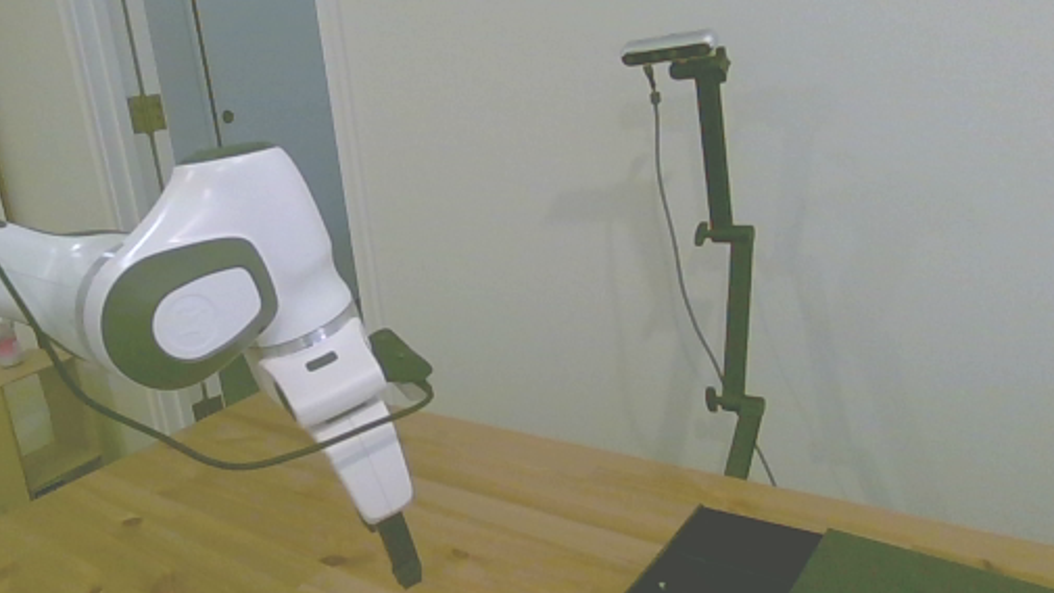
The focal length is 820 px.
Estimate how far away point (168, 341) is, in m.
0.482
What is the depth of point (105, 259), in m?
0.511
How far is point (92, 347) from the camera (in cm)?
50.4
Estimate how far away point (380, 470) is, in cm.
53.5
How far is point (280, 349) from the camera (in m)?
0.557
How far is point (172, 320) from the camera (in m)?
0.482
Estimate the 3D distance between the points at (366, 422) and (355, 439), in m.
0.013
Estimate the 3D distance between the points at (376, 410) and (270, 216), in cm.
14.4
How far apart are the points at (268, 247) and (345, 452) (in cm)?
14.1
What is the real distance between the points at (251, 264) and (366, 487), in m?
0.163
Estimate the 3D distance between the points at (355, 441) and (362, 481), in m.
0.027
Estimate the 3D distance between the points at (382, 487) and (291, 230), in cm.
17.9
